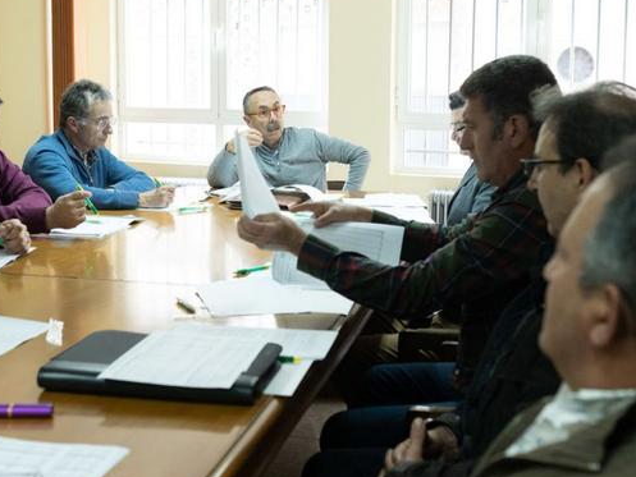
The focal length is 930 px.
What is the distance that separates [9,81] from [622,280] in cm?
676

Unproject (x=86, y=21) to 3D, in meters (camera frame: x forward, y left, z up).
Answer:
(6.94, 1.77, 1.67)

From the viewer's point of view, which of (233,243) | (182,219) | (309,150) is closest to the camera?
(233,243)

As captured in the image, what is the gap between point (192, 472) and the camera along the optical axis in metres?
1.25

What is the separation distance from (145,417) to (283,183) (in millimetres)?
3334

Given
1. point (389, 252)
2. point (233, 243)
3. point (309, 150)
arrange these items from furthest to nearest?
point (309, 150) > point (233, 243) > point (389, 252)

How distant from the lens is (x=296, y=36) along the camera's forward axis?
6561 millimetres

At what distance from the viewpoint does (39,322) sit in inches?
77.9

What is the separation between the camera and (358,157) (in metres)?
4.91

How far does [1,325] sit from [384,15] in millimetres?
4675

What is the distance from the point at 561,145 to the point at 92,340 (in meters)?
0.91

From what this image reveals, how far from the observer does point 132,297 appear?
2258 mm

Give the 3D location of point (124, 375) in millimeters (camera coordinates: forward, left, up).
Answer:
(1532, 323, -229)

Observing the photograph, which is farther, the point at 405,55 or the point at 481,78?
the point at 405,55

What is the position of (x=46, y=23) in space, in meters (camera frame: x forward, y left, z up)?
(6.77, 2.03, 1.61)

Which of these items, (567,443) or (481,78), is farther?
(481,78)

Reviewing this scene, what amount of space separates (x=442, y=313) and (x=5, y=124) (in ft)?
16.0

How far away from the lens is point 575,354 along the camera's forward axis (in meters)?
0.92

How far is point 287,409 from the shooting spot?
61.3 inches

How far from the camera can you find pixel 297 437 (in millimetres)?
3305

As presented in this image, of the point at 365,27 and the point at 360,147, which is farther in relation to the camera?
the point at 365,27

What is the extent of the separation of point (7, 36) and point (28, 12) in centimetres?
27

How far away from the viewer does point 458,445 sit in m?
1.66
